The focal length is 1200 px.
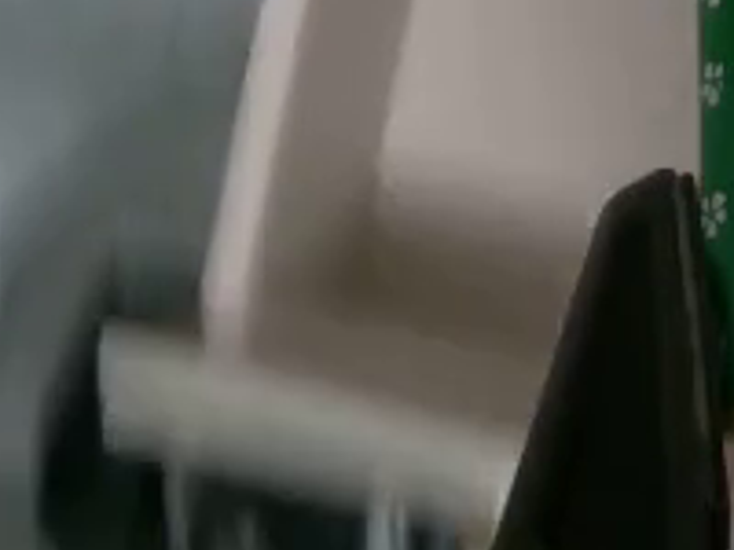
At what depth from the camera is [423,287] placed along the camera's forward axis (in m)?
0.649

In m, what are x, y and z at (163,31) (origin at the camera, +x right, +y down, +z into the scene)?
(-0.163, -0.204, 1.052)

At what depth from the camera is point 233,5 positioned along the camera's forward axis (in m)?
1.026

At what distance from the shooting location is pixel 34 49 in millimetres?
1096

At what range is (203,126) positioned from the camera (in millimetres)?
1046

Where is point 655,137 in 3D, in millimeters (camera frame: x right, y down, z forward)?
(147, -71, 602)

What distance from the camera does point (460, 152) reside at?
2.104 ft

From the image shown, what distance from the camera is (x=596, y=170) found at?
0.611 m

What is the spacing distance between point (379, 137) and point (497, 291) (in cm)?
10.1

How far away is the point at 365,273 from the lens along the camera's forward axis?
66.0cm

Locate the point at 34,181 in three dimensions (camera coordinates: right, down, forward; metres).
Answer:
(-0.274, -0.082, 1.111)

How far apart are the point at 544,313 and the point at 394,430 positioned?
0.170 m

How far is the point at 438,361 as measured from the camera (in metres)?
0.585

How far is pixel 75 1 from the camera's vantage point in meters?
1.079
